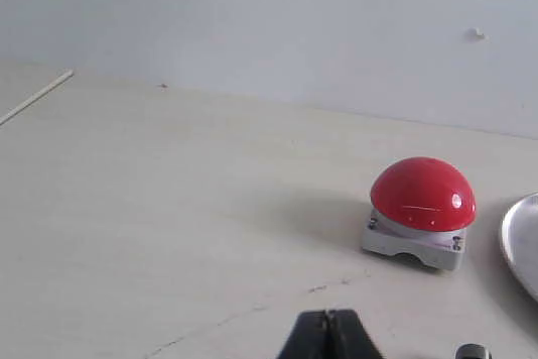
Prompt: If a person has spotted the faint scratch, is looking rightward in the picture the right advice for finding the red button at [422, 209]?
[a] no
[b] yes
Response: [b]

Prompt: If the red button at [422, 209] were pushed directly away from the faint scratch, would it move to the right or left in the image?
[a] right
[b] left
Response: [a]

